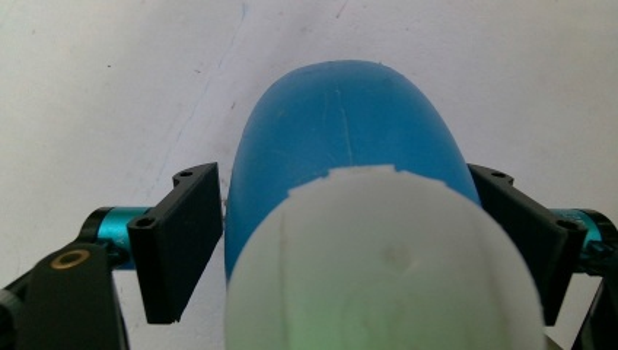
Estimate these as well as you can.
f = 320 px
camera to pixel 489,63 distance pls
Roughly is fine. That's 23 cm.
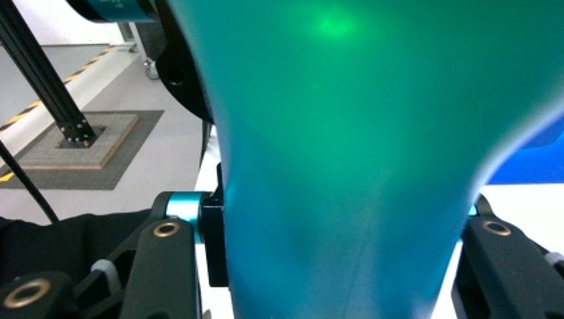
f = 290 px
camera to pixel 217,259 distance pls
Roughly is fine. That's 9 cm.
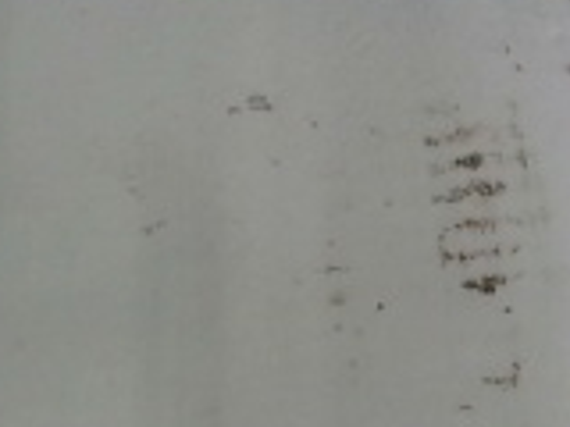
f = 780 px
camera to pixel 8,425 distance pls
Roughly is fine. That's 24 cm.
